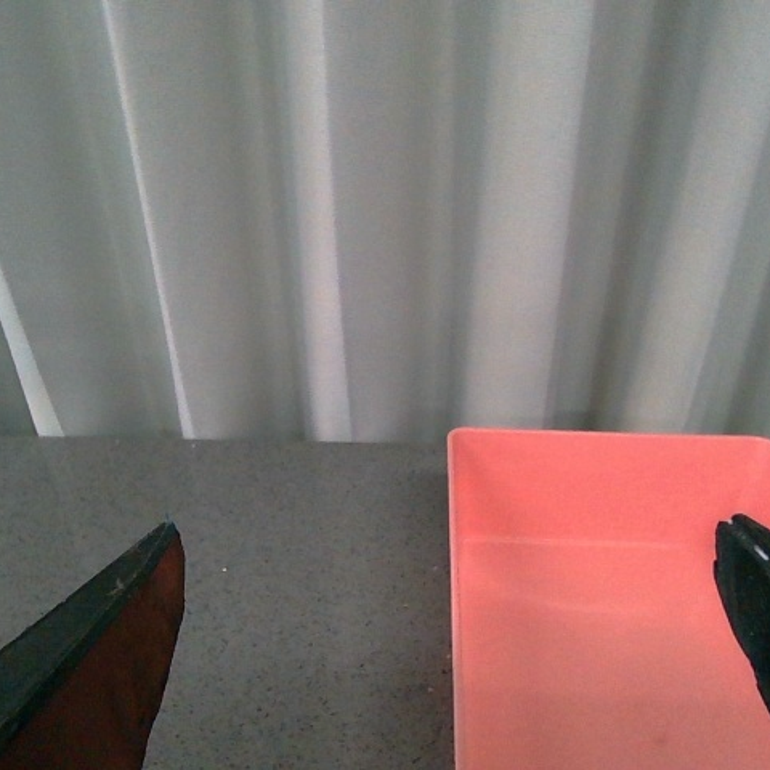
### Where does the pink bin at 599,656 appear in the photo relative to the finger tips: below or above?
below

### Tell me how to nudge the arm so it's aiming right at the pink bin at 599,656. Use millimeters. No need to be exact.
135 millimetres right; 295 millimetres down

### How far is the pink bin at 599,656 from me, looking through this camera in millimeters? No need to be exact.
about 423 millimetres

